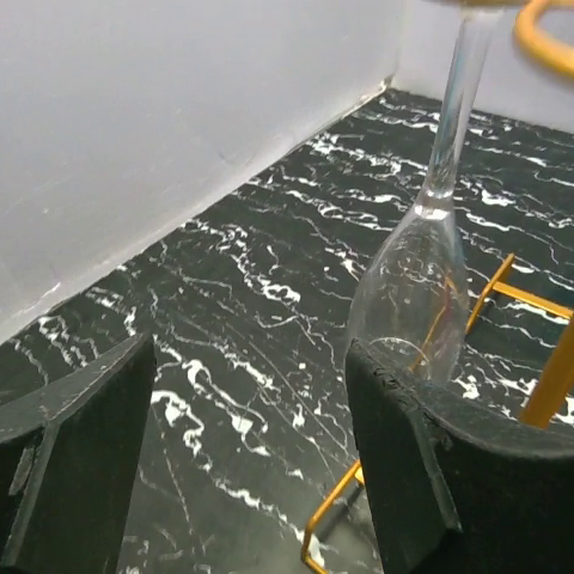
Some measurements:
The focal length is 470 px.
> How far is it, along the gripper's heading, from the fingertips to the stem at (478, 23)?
41mm
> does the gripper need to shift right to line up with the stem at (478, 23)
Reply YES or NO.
YES
